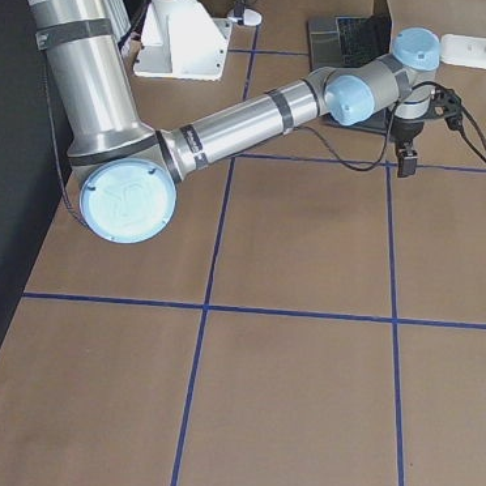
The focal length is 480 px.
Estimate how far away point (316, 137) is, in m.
1.287
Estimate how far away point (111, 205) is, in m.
0.605
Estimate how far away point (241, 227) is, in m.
1.131
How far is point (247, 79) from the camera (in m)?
1.408
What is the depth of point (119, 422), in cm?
89.8
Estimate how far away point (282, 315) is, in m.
1.009
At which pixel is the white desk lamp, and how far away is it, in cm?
(457, 51), 145.0 cm
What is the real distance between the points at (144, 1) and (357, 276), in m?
0.956
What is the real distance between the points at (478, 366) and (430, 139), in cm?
57.8
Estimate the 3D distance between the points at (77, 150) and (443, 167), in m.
0.903
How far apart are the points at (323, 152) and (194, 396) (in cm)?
64.4
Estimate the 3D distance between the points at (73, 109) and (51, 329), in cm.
60.8
